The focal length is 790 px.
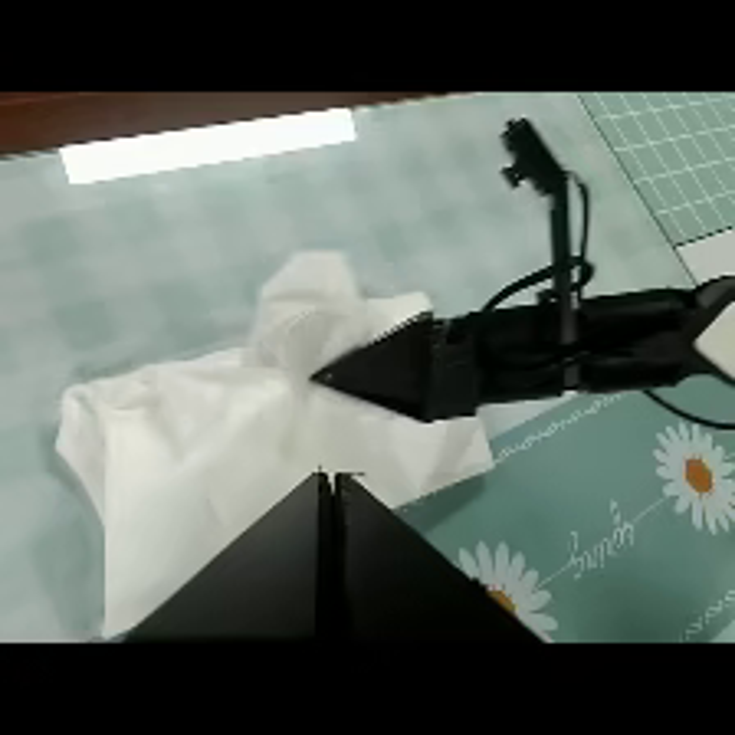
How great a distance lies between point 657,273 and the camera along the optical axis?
93.0 centimetres

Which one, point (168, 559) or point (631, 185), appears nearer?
point (168, 559)

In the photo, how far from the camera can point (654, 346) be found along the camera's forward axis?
465 millimetres

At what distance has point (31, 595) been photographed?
509 millimetres

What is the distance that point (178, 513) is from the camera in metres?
0.571

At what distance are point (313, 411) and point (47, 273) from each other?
0.766ft

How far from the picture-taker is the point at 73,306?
0.599 metres

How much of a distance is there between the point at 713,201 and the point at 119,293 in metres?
0.806

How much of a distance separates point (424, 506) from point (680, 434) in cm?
34.2

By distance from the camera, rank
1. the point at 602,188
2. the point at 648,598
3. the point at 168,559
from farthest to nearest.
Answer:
the point at 602,188 > the point at 648,598 > the point at 168,559

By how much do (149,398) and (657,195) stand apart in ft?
2.349

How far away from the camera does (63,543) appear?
1.738 feet

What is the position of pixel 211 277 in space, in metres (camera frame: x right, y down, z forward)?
(-0.110, -0.086, 0.662)

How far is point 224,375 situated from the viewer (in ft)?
2.068

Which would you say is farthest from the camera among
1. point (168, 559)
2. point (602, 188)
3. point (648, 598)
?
point (602, 188)

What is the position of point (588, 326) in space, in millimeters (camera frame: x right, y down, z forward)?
(148, -32, 472)

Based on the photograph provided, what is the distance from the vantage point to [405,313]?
0.728 meters

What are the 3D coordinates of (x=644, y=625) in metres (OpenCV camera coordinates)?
(0.275, 0.223, 0.716)

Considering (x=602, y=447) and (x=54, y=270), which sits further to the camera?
(x=602, y=447)

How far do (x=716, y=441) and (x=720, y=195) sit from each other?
382 mm

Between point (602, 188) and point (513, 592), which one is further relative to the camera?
point (602, 188)

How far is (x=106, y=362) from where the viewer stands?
593mm

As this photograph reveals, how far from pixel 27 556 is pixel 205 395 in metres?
0.174
